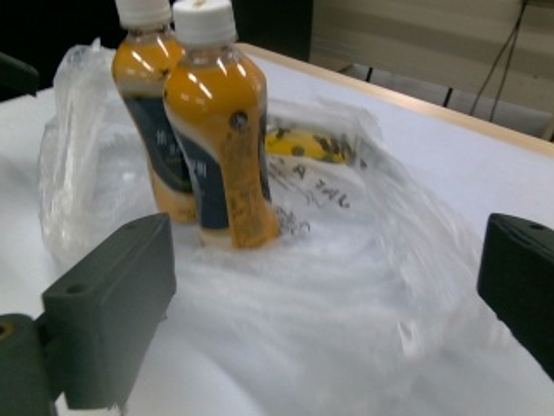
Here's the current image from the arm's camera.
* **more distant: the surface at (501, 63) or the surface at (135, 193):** the surface at (501, 63)
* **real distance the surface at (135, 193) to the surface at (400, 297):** 23.8 centimetres
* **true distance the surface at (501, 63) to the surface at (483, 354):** 139.4 centimetres
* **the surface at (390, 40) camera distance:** 149.3 centimetres
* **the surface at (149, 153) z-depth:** 26.9 centimetres
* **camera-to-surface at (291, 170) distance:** 33.2 centimetres
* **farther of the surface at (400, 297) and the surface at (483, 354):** the surface at (400, 297)
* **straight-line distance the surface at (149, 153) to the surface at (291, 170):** 12.1 centimetres
